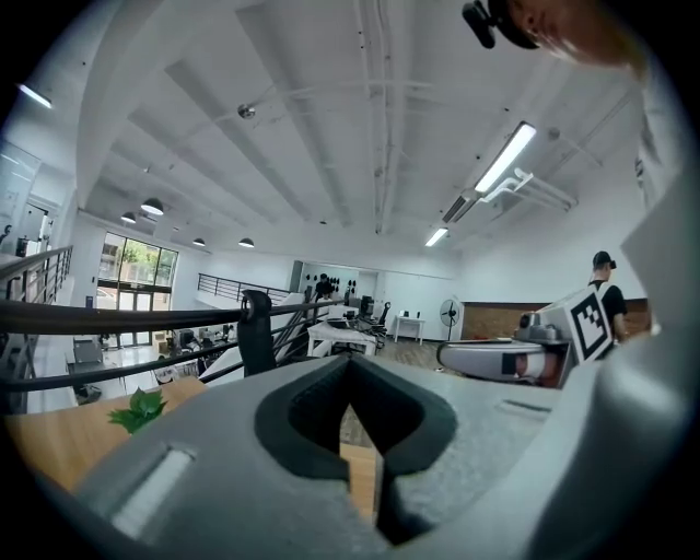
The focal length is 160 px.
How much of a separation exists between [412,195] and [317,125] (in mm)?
2376

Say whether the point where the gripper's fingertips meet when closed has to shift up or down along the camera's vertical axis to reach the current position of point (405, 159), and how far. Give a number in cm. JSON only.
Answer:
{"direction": "up", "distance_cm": 203.8}

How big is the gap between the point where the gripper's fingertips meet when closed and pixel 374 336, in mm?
1982

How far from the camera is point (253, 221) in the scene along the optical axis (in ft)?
19.261

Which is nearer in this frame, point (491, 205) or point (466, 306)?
point (491, 205)

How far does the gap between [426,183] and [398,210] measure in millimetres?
1316

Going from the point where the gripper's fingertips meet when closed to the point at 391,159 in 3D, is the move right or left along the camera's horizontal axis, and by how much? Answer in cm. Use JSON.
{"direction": "right", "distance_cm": 68.0}

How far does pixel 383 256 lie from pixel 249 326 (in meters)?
5.226

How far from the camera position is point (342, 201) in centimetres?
446.2

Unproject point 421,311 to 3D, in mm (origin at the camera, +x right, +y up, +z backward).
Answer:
(2433, -1153, -5171)

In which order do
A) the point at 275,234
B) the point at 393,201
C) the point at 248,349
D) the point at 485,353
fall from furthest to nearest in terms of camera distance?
the point at 275,234 → the point at 393,201 → the point at 248,349 → the point at 485,353

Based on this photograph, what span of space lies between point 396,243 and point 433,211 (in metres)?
1.991

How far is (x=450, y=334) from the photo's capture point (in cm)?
451.7

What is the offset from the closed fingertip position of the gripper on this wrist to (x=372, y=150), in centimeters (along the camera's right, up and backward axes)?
(37.7, 207.1, -214.8)

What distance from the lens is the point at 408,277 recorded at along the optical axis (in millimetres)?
5439

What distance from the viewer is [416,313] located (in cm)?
520.0

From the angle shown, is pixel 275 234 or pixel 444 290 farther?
pixel 275 234

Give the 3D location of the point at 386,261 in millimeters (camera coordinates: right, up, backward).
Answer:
(1319, 503, -5597)

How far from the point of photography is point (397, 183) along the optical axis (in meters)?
3.054

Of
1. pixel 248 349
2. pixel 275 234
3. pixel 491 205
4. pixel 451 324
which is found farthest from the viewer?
pixel 275 234

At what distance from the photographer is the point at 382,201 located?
3634 millimetres

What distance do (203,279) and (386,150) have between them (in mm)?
7918

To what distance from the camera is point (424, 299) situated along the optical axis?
521.2cm

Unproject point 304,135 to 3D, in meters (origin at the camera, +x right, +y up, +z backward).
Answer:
(-0.715, 2.324, -2.182)

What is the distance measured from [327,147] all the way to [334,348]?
393.1 centimetres

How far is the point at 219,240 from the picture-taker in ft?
19.872

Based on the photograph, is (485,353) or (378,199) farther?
(378,199)
